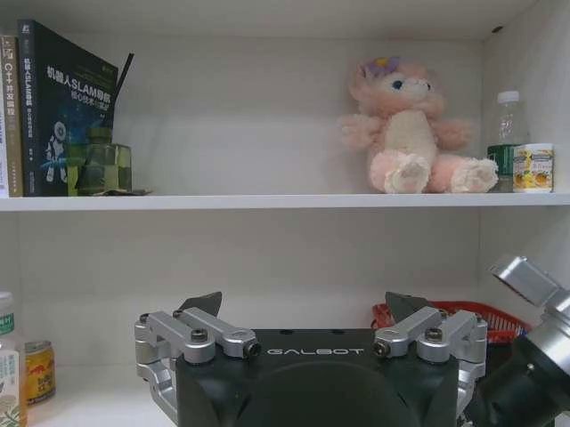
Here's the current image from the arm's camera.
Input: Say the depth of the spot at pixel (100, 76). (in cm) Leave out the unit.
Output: 64.2
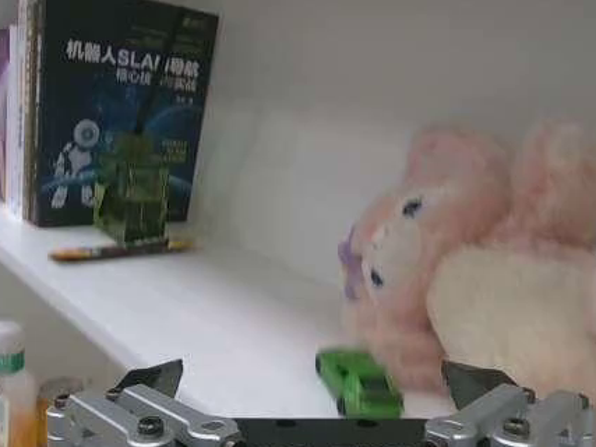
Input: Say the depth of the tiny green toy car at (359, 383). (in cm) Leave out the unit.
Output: 32.5
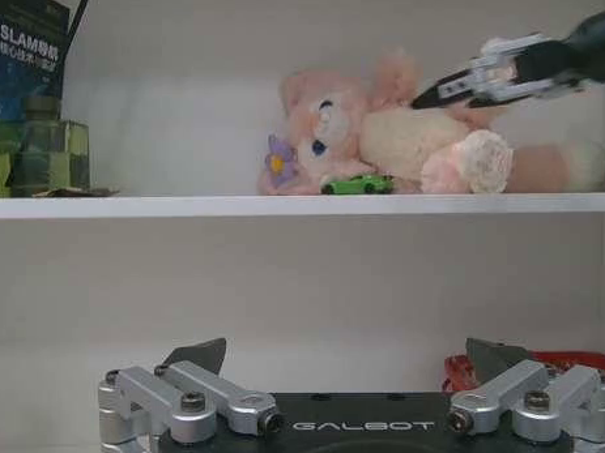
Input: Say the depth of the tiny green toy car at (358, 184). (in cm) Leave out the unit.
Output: 55.3
